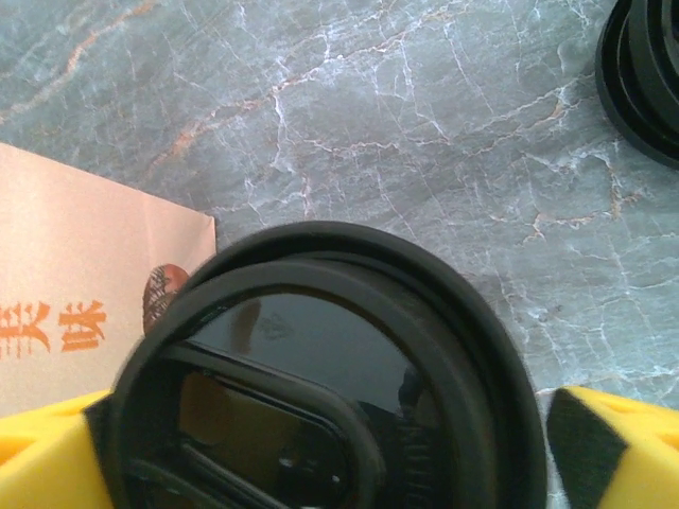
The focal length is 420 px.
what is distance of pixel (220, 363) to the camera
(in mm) ~83 mm
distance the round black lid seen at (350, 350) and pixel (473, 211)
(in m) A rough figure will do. ~0.13 m
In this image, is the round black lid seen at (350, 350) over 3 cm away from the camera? yes
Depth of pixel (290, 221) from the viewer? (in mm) ~213 mm
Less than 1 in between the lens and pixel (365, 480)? no
